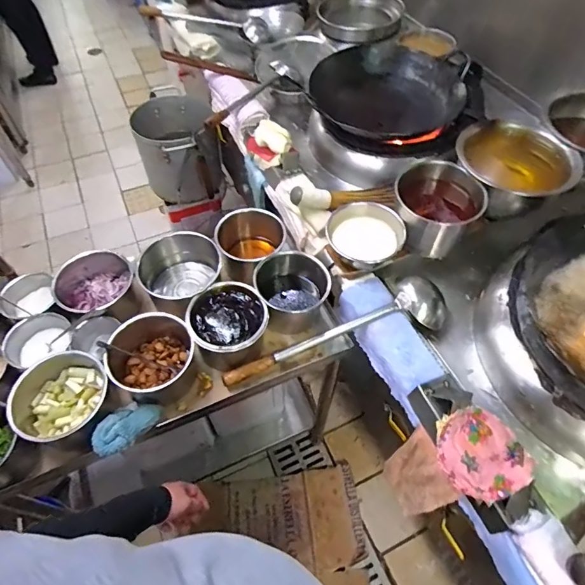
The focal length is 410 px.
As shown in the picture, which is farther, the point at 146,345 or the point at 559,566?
the point at 146,345

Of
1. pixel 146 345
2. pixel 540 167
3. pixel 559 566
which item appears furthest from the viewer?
pixel 540 167

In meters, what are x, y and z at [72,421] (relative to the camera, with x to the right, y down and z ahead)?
(-0.393, 0.229, 0.725)

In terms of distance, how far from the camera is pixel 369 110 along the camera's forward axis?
1.344 metres

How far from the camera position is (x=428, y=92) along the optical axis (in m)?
1.302

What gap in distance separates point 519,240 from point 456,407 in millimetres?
511

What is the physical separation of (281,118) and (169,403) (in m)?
1.121

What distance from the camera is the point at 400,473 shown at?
3.002 feet

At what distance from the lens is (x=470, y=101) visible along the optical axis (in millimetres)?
1174

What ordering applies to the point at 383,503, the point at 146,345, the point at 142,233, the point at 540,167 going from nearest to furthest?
the point at 146,345, the point at 540,167, the point at 383,503, the point at 142,233

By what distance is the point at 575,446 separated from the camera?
30.47 inches

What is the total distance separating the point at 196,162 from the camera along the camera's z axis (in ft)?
5.029

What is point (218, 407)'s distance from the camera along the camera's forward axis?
792 mm

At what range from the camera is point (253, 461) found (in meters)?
1.428

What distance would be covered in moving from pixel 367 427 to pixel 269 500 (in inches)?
17.15

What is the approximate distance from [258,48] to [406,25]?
0.583 metres

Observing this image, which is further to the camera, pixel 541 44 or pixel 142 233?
pixel 142 233

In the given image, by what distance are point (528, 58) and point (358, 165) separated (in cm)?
85.7

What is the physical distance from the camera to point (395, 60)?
1.248 metres

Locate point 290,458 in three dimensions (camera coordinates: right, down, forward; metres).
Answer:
(-0.006, 0.590, 1.445)

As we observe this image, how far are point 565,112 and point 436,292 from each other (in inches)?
24.73

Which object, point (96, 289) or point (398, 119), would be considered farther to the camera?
point (398, 119)

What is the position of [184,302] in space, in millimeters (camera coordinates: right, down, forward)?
(-214, 19, 803)
